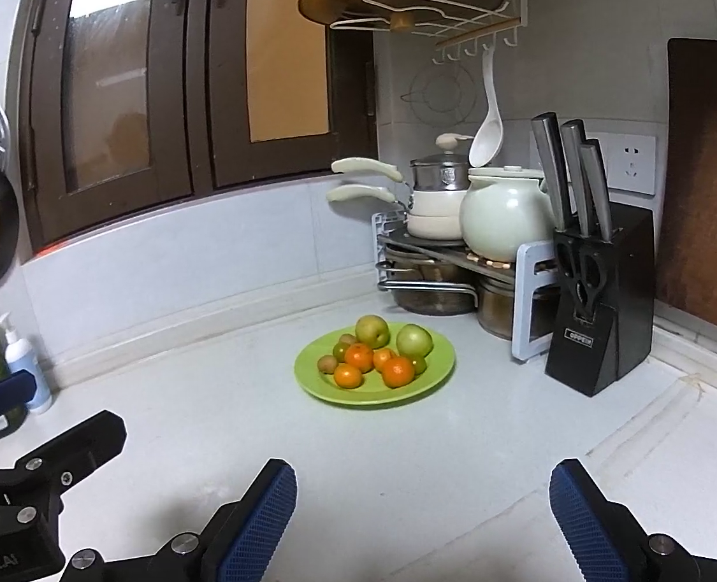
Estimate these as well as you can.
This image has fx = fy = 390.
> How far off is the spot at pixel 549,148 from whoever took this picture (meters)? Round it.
0.35 m
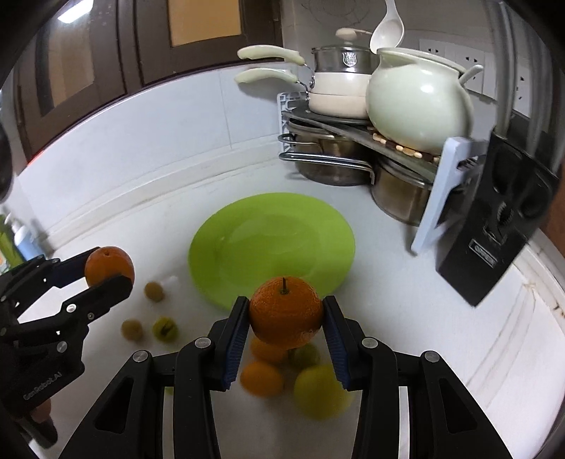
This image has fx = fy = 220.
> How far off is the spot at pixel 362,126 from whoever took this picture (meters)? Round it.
0.30 m
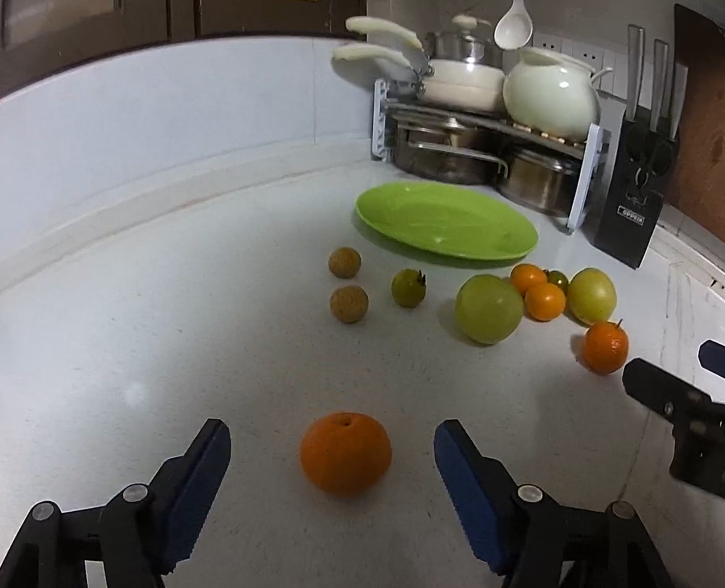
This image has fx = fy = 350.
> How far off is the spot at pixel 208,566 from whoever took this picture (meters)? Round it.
0.11 m
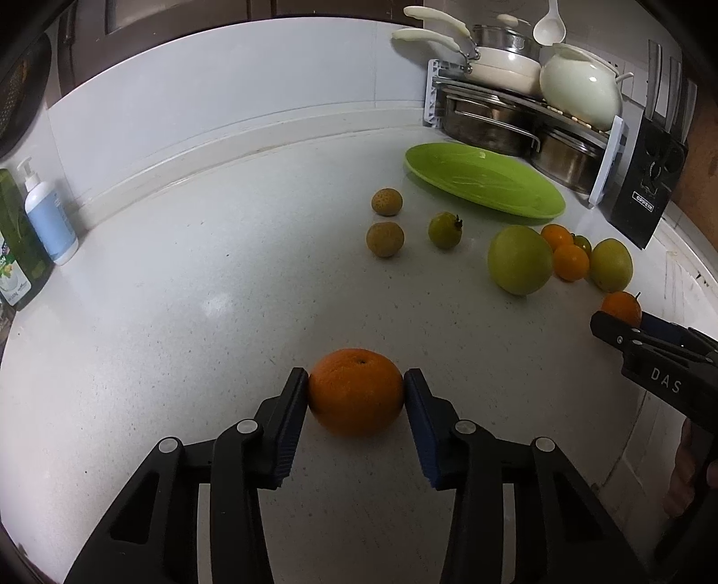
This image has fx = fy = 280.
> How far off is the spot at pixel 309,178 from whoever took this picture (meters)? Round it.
0.31 m
